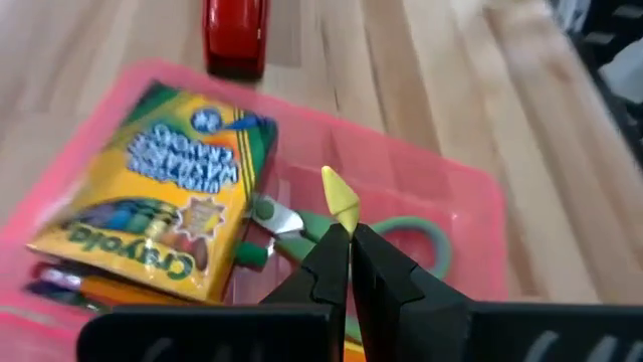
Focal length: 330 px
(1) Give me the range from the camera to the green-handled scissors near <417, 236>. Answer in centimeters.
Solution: Estimated at 20.1 cm.
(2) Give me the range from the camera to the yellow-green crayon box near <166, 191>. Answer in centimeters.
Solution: Estimated at 15.6 cm.
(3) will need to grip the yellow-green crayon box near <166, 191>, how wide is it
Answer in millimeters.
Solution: It's about 79 mm across.
